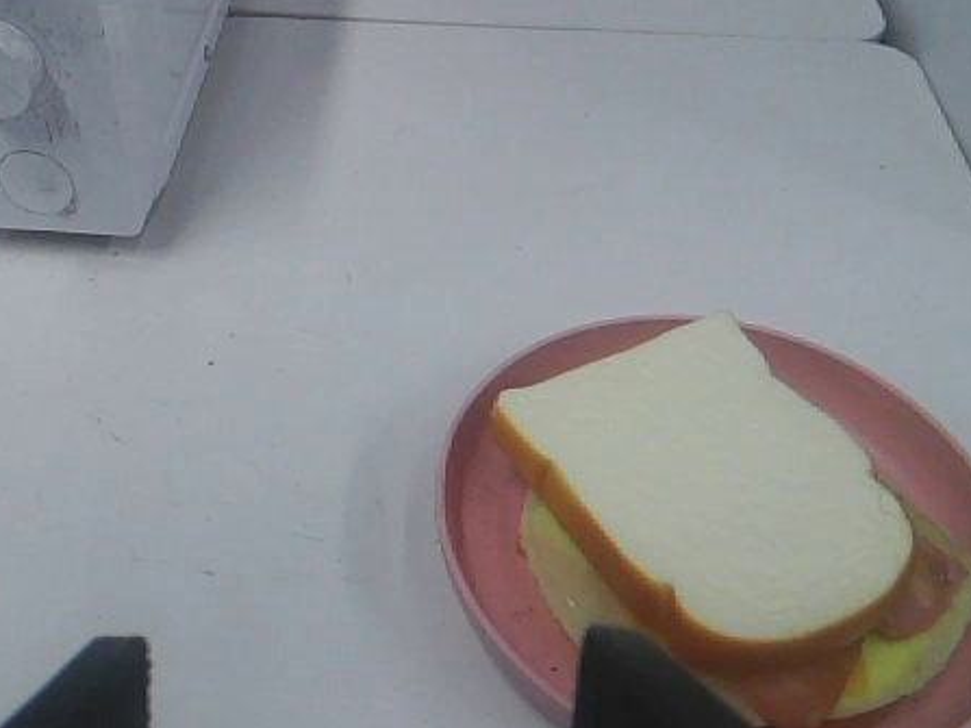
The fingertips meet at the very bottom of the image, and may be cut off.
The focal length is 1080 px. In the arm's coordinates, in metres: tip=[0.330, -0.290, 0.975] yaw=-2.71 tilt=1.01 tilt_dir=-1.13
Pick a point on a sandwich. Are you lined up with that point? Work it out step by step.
Sandwich: at (707, 503)
Spot straight below the gripper: below the picture
Error right in the picture ≈ 0.120 m
Error up in the picture ≈ 0.152 m
Picture right, in the arm's axes = (cos(yaw), sin(yaw)) = (cos(-2.71), sin(-2.71)) = (-0.908, -0.418)
Picture up, in the arm's axes = (-sin(yaw), cos(yaw)) = (0.418, -0.908)
Move = error right * picture right + error up * picture up = 0.120 * (-0.908, -0.418) + 0.152 * (0.418, -0.908) = (-0.045, -0.188) m
New position = tip + move = (0.330, -0.290) + (-0.045, -0.188) = (0.285, -0.478) m
Distance to move = sqrt((-0.045)^2 + (-0.188)^2) = 0.193 m
Lined up (within 0.02 m)? 0.193 >= 0.02, so no
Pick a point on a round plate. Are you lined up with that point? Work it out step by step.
Round plate: at (967, 494)
Spot straight below the gripper: below the picture
Error right in the picture ≈ 0.231 m
Error up in the picture ≈ 0.177 m
Picture right, in the arm's axes = (cos(yaw), sin(yaw)) = (cos(-2.71), sin(-2.71)) = (-0.908, -0.418)
Picture up, in the arm's axes = (-sin(yaw), cos(yaw)) = (0.418, -0.908)
Move = error right * picture right + error up * picture up = 0.231 * (-0.908, -0.418) + 0.177 * (0.418, -0.908) = (-0.136, -0.257) m
New position = tip + move = (0.330, -0.290) + (-0.136, -0.257) = (0.194, -0.547) m
Distance to move = sqrt((-0.136)^2 + (-0.257)^2) = 0.291 m
Lined up (within 0.02 m)? 0.291 >= 0.02, so no
